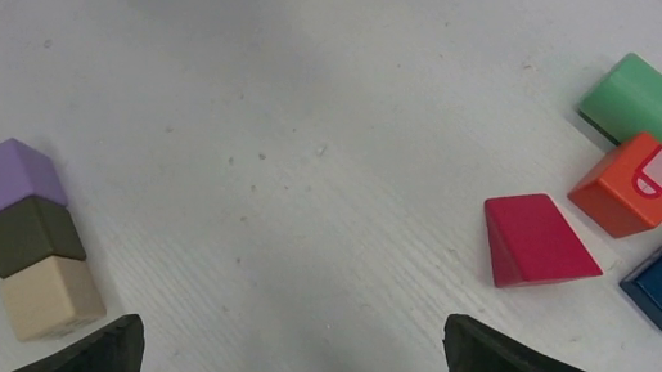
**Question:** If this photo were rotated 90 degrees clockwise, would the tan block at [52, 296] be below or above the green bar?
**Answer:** Above.

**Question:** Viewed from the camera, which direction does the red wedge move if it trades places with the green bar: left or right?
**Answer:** Right.

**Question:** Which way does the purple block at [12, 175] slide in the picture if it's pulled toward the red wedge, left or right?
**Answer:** Right.

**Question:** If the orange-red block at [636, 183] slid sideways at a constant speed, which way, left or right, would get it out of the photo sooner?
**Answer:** Right.

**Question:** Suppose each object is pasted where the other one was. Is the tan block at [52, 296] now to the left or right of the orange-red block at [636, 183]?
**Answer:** Right.

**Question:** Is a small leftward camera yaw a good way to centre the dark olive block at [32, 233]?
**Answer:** Yes.

